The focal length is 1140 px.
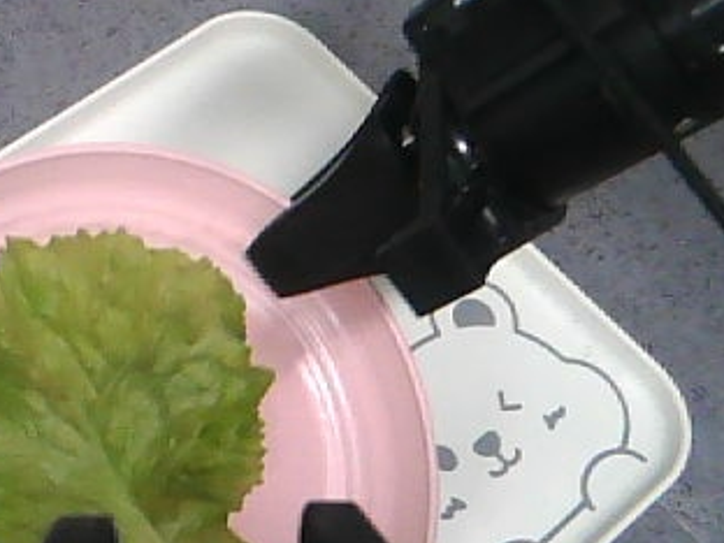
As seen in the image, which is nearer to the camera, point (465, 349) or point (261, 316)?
point (261, 316)

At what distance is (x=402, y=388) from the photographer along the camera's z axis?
0.40 meters

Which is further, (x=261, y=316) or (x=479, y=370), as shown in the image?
(x=479, y=370)

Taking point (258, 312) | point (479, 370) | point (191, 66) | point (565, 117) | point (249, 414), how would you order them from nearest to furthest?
point (565, 117)
point (249, 414)
point (258, 312)
point (479, 370)
point (191, 66)

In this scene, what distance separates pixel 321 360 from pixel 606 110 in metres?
0.15

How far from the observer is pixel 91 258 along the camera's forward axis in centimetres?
33.4

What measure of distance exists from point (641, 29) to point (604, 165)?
4.0cm

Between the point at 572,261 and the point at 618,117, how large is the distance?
17.5 cm

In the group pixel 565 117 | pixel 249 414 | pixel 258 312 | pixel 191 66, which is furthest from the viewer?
pixel 191 66

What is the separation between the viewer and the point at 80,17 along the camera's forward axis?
49.2cm

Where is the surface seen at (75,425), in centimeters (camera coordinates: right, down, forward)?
(-8.1, 4.4, 31.7)

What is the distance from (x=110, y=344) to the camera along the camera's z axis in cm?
32.8

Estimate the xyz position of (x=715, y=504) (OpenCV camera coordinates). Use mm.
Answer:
(128, 86, 444)

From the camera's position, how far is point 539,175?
0.32 m

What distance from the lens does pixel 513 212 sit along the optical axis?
12.86 inches

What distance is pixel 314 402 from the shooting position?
1.348 feet

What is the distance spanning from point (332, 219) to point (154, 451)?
0.09 metres

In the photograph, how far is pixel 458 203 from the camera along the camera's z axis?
0.30 metres

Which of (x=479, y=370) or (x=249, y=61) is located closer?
(x=479, y=370)

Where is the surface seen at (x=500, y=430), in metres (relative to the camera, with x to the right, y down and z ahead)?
(0.050, 0.059, 0.436)

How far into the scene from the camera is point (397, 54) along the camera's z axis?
0.52 metres

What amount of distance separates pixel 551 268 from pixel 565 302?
0.58 inches

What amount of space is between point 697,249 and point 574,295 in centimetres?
6.7
